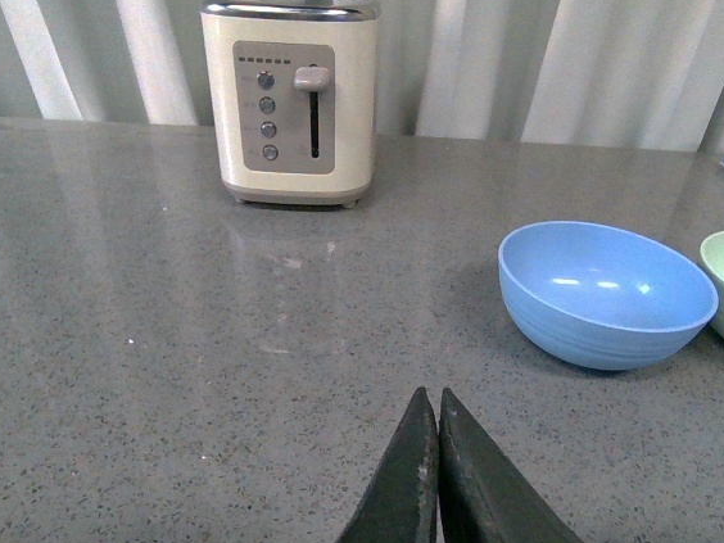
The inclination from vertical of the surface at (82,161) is 90°.
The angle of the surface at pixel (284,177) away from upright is 1°.
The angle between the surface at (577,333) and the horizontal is 76°.
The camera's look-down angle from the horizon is 31°.
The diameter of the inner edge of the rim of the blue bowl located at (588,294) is 12.6cm.
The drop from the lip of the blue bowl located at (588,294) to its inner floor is 4.7cm.
